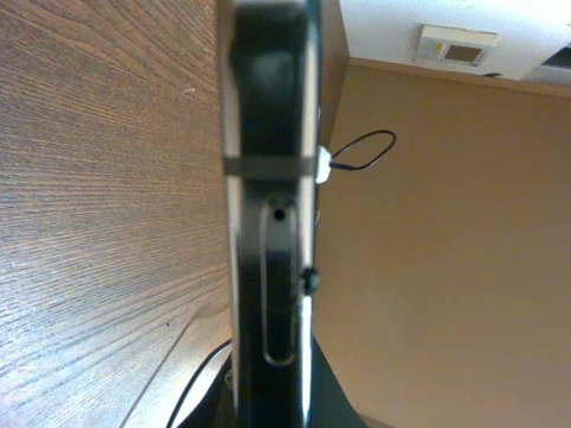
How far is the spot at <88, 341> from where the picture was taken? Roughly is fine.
0.21 metres.
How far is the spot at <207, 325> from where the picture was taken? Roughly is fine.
0.39 metres.
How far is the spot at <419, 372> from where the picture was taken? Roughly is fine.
0.86 metres.
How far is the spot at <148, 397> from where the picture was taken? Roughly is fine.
0.30 metres.
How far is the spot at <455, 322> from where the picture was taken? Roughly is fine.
0.85 metres.
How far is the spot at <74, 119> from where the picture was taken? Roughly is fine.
0.17 metres.
